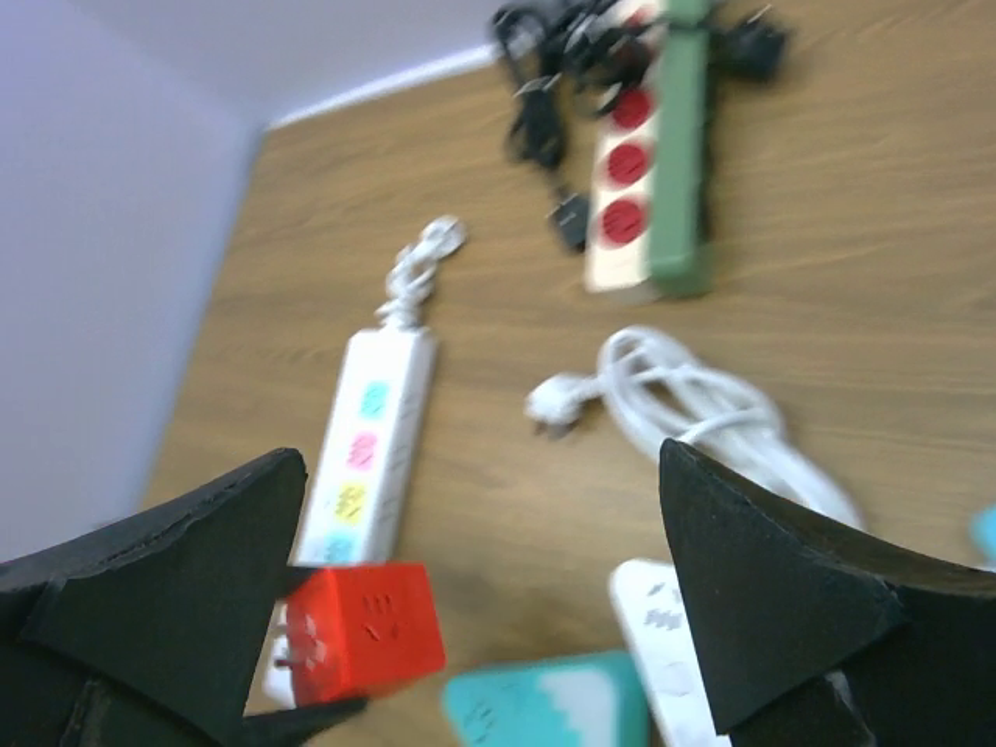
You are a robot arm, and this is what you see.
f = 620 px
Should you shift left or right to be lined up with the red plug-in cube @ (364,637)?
Left.
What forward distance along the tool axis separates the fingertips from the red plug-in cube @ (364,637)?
Approx. 13 millimeters.
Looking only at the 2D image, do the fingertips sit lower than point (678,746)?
No.
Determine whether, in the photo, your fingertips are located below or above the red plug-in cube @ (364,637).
Above.
